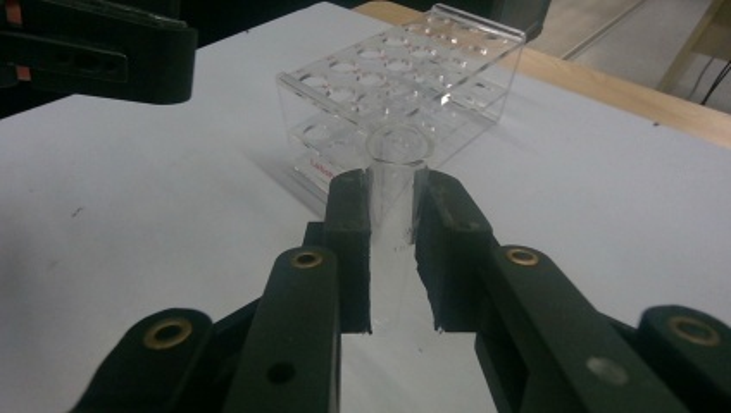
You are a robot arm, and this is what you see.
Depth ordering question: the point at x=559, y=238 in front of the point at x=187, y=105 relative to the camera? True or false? True
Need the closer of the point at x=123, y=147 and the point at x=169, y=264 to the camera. Of the point at x=169, y=264 and the point at x=123, y=147, the one nearer the lens is the point at x=169, y=264.
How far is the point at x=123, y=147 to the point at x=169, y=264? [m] In the real scene, the point at x=123, y=147 and the point at x=169, y=264 are separated by 0.129 m, point to point.
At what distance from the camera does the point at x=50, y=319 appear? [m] The point at x=50, y=319 has a depth from the camera of 0.194 m.
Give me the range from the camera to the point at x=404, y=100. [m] Looking through the camera, the point at x=404, y=100 is about 0.209 m away.
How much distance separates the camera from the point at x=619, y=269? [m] The point at x=619, y=269 appears at a camera distance of 0.216 m.
